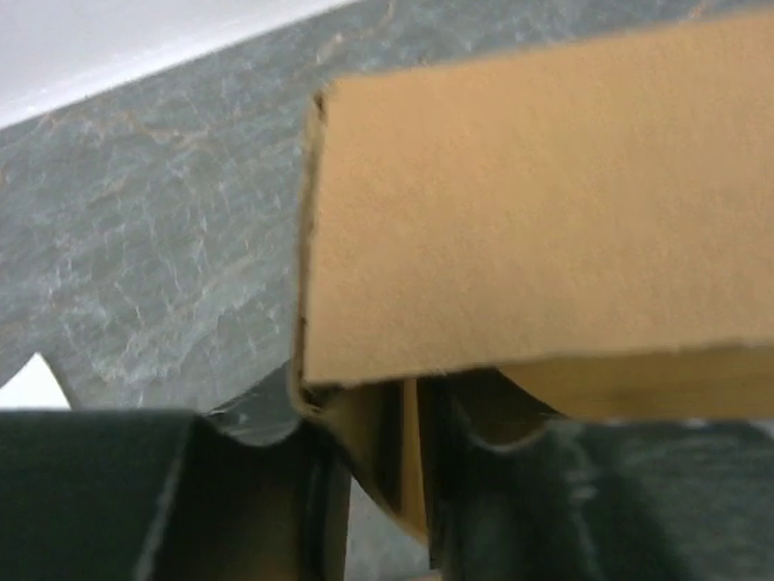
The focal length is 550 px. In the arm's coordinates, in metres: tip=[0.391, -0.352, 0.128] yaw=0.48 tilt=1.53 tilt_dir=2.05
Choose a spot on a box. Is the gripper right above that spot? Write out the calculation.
Box: at (588, 226)
Spot straight below the gripper: (387, 317)
Gap right in the image ~ 0.043 m
Gap up in the image ~ -0.026 m, after correcting for the viewing angle (in raw pixels, the point is above the landing spot)
Image right, in the arm's axes = (cos(yaw), sin(yaw)) = (cos(0.48), sin(0.48)) = (0.887, 0.462)
Image up, in the arm's axes = (-sin(yaw), cos(yaw)) = (-0.462, 0.887)
Move = gap right * image right + gap up * image up = 0.043 * (0.887, 0.462) + (-0.026) * (-0.462, 0.887) = (0.050, -0.003) m
New position = tip + move = (0.391, -0.352) + (0.050, -0.003) = (0.441, -0.355) m
Length of the move = sqrt(0.050**2 + (-0.003)**2) = 0.050 m
Lined up (within 0.02 m)? 0.050 >= 0.02, so no
